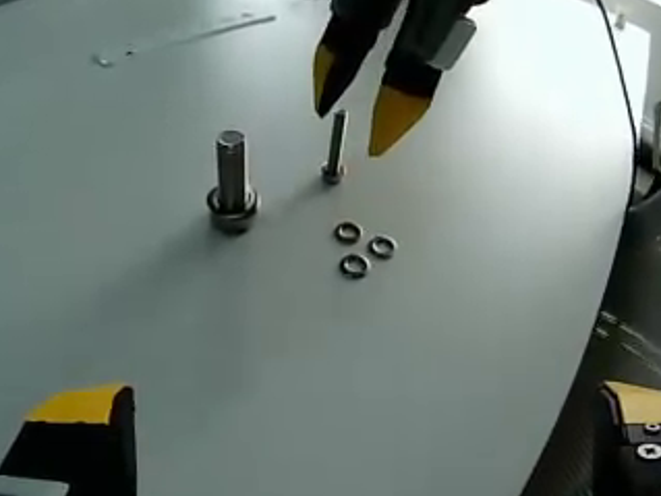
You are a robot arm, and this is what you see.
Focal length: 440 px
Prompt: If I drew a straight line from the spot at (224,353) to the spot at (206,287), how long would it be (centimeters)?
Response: 4.8 cm

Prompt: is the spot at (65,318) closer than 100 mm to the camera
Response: No

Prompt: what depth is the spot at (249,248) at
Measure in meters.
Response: 0.287 m

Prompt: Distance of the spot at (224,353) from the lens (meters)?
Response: 0.230 m

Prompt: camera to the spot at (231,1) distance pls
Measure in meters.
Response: 0.699 m

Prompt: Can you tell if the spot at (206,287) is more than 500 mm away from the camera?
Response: No

